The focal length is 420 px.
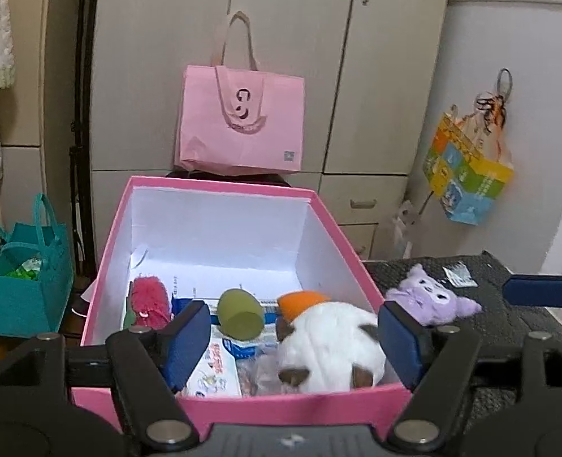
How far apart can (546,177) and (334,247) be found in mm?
755

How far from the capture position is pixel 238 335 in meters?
0.365

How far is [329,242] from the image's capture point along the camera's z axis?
16.10 inches

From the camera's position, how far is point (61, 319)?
991 millimetres

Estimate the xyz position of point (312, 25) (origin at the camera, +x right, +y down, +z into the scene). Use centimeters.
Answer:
(8.7, -56.4, 108.0)

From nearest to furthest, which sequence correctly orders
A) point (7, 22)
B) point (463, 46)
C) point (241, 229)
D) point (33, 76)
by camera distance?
point (241, 229)
point (7, 22)
point (33, 76)
point (463, 46)

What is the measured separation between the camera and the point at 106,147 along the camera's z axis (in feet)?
3.506

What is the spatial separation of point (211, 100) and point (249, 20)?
9.80 inches

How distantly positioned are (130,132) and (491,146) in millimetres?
962

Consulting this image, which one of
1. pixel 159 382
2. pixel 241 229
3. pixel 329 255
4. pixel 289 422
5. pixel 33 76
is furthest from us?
pixel 33 76

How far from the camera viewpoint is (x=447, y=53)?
123.5cm

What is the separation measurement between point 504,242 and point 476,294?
0.582 m

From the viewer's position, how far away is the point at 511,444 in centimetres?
5.3

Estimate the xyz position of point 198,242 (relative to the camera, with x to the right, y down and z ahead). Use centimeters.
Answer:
(-9.4, 1.6, 47.3)

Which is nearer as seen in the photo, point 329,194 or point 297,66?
point 297,66

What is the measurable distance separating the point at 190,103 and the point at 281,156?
0.879 feet

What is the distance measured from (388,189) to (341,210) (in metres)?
0.187

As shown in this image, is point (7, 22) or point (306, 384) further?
point (7, 22)

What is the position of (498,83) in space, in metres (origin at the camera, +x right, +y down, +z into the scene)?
(0.605, -0.397, 1.013)

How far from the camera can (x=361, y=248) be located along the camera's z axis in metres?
1.516

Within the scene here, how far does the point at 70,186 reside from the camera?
1.332 m

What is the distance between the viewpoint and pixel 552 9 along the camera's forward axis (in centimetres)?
78.3

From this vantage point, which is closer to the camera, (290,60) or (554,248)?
(554,248)
